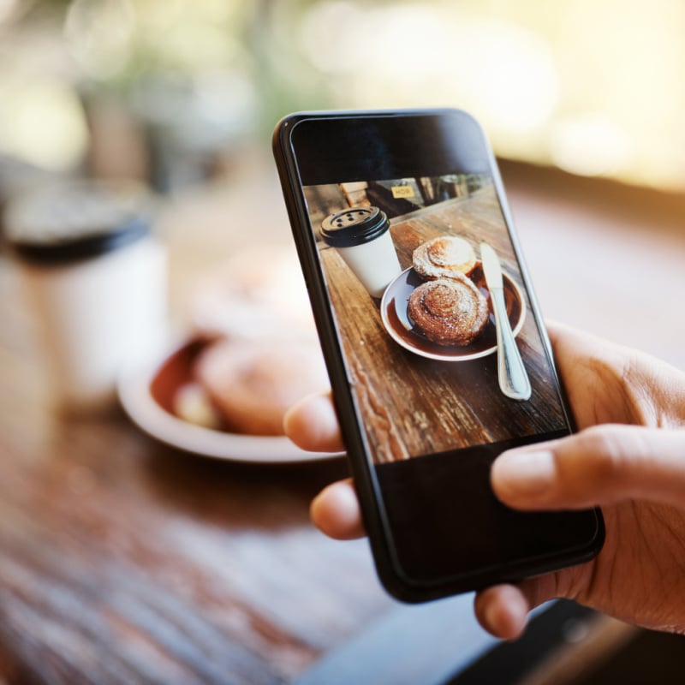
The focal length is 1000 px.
the blurred cup lid seen at column 76, row 219 z distance from camera: 591 mm
pixel column 413, row 231 observed depth: 436 mm
farther from viewpoint pixel column 625, row 279 vs pixel column 232, row 554: pixel column 625, row 279
sensor-to-pixel column 3, row 455 distance: 574 mm
point-to-point distance pixel column 625, row 279–pixel column 3, row 455: 457 mm
the blurred cup lid seen at column 76, row 219–pixel column 232, row 554 distance: 227 mm
